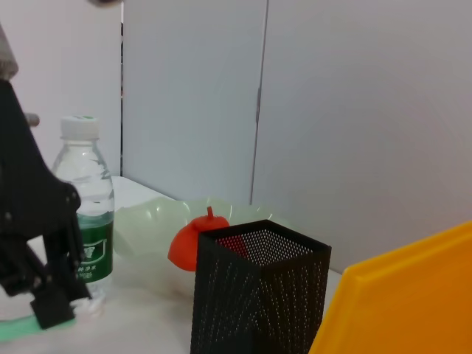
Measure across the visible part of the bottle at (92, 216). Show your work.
True size ~ 15.3 cm
Edge pixels: (67, 117), (107, 276)
Apparent size = sqrt((107 - 67)**2 + (276 - 117)**2) = 164 px
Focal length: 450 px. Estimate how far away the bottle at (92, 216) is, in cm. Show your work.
Depth = focal length * true size / apparent size = 450 * 15.3 / 164 = 42.0 cm
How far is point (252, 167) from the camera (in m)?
0.643
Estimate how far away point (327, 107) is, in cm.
53.5
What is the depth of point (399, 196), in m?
0.479
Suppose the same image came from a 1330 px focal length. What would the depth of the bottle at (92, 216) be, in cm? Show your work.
Depth = focal length * true size / apparent size = 1330 * 15.3 / 164 = 124.1 cm
